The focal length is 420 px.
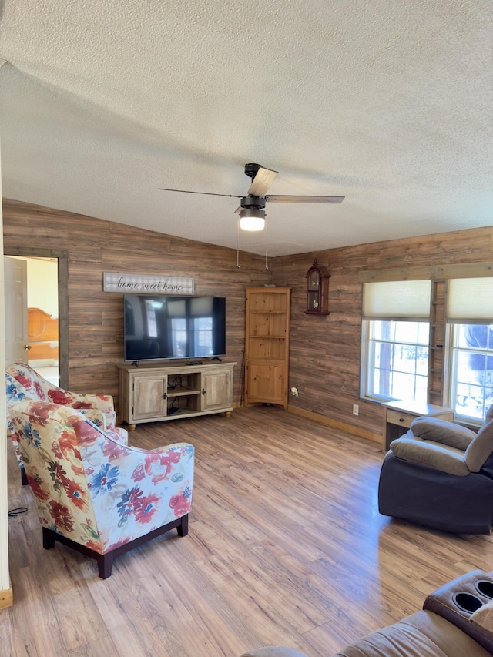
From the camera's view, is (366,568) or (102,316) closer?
(366,568)

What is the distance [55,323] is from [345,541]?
7.96 meters

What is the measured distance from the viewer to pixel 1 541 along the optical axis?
2100 millimetres

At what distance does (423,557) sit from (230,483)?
165cm

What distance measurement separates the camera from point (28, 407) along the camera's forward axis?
2.35 m

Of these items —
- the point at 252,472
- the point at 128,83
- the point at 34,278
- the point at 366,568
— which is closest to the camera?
the point at 128,83

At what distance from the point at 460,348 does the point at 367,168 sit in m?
2.24

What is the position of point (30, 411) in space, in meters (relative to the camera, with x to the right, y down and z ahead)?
(-1.19, 0.46, 2.32)

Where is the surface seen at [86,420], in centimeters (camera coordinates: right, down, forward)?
(-82, 48, 215)

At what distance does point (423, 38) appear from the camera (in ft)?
4.99

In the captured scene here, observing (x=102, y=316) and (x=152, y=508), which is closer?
(x=152, y=508)

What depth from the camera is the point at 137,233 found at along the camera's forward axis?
18.2 feet

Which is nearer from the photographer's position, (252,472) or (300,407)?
(252,472)

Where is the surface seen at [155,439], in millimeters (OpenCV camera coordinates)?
(-1052, 1290, 4871)

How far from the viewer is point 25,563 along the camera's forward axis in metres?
2.52

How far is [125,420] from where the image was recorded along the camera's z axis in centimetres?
540

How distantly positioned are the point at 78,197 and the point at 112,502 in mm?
3305

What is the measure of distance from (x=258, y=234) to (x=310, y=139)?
279 centimetres

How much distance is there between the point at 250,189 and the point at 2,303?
1655 mm

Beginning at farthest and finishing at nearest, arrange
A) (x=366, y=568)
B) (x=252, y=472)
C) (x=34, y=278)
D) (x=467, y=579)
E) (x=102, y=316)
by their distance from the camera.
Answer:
(x=34, y=278)
(x=102, y=316)
(x=252, y=472)
(x=366, y=568)
(x=467, y=579)

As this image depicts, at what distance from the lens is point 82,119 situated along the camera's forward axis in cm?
254

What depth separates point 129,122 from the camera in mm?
2512

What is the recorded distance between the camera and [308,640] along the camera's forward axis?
1960 millimetres
